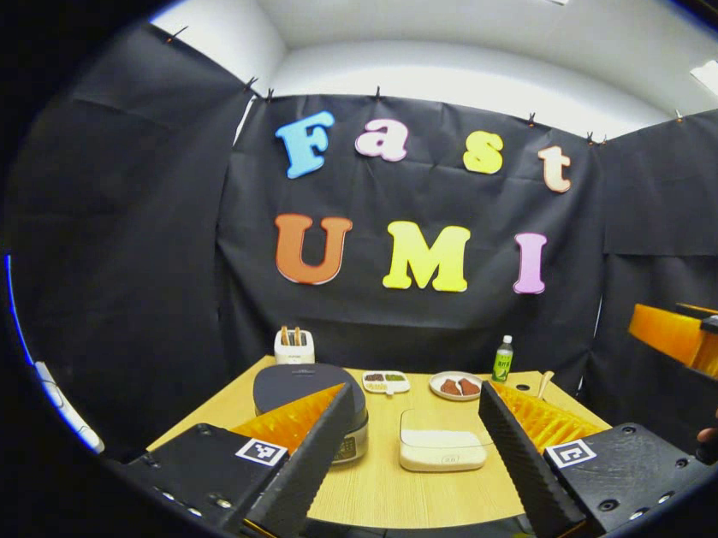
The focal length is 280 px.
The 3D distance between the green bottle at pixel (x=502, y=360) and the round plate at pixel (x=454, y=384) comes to 183 millimeters.
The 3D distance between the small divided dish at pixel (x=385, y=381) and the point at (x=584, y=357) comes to 885 millimeters.
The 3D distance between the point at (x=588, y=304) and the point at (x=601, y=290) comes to 99 millimeters.
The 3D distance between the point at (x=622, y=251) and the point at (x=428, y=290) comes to 890 millimeters.
